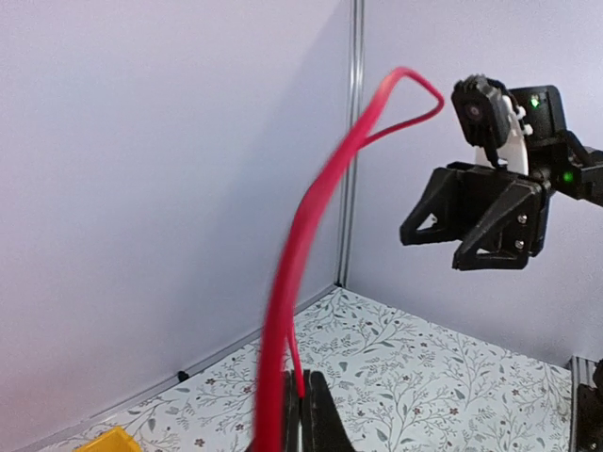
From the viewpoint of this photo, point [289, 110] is 66.7 centimeters away.
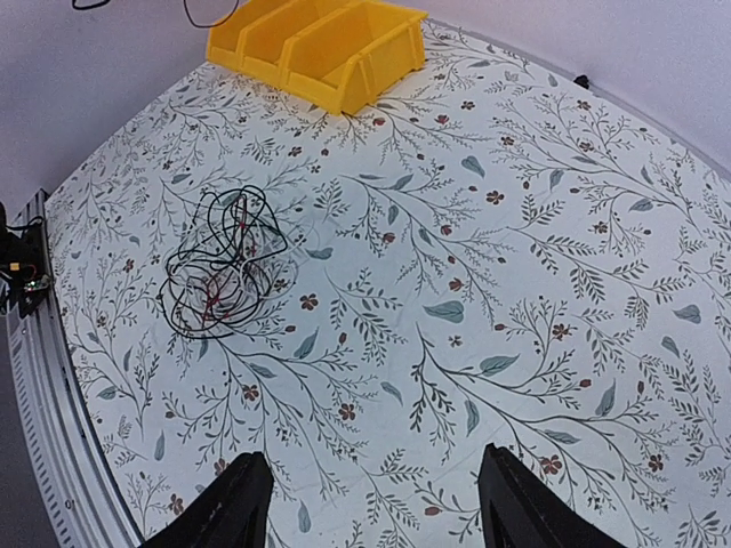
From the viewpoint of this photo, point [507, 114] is 40.5 centimeters away.
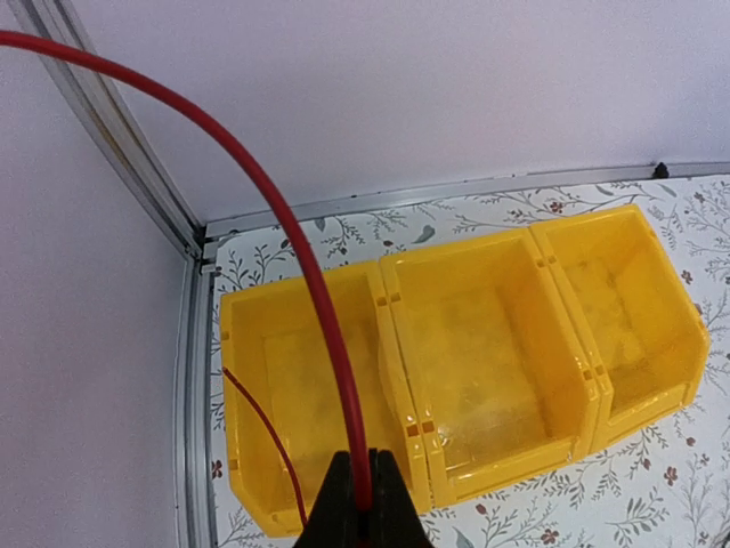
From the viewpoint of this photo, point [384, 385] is 25.9 centimeters away.
